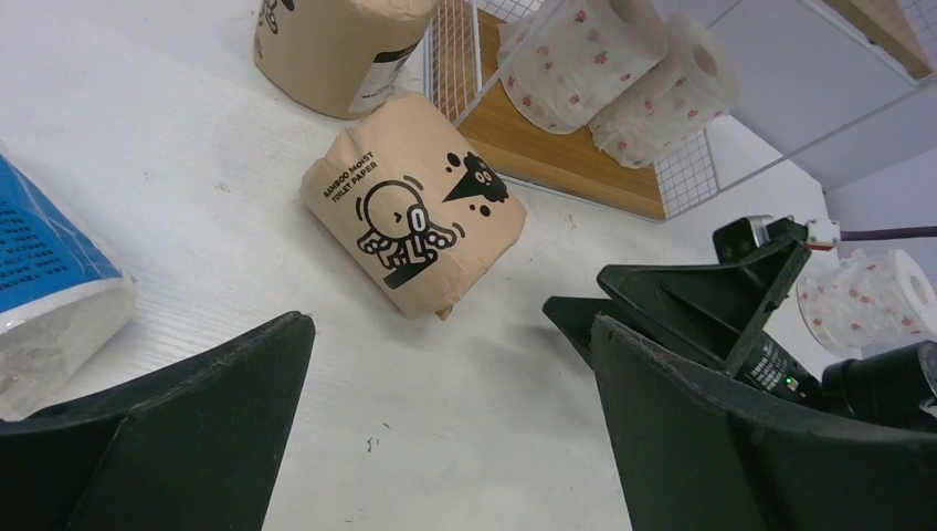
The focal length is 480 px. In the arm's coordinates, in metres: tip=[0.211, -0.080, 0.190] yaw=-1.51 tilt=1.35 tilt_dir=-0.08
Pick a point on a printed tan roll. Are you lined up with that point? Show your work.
Printed tan roll: pixel (333, 44)
Where the gripper would land if lowered vertically: (303, 402)
Offset right in the picture ≈ -0.032 m, after correcting for the viewing angle (in raw pixels, the point is right of the landing spot)
Offset up in the picture ≈ 0.210 m
Picture right, in the arm's axes = (cos(yaw), sin(yaw)) = (cos(-1.51), sin(-1.51)) = (0.061, -0.998)
Picture up, in the arm's axes = (-sin(yaw), cos(yaw)) = (0.998, 0.061)
Move = offset right × picture right + offset up × picture up = -0.032 × (0.061, -0.998) + 0.210 × (0.998, 0.061) = (0.208, 0.045) m
New position = tip + move = (0.211, -0.080) + (0.208, 0.045) = (0.419, -0.035) m
Distance to move = √(0.208² + 0.045²) = 0.213 m
Lined up (within 0.02 m)? 0.213 ≥ 0.02, so no
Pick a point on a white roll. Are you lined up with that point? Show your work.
White roll: pixel (684, 94)
Where the gripper would land if lowered vertically: (303, 402)
Offset right in the picture ≈ 0.273 m
Offset up in the picture ≈ 0.287 m
Picture right, in the arm's axes = (cos(yaw), sin(yaw)) = (cos(-1.51), sin(-1.51)) = (0.061, -0.998)
Picture up, in the arm's axes = (-sin(yaw), cos(yaw)) = (0.998, 0.061)
Move = offset right × picture right + offset up × picture up = 0.273 × (0.061, -0.998) + 0.287 × (0.998, 0.061) = (0.303, -0.255) m
New position = tip + move = (0.211, -0.080) + (0.303, -0.255) = (0.514, -0.335) m
Distance to move = √(0.303² + (-0.255)²) = 0.396 m
Lined up (within 0.02 m)? 0.396 ≥ 0.02, so no
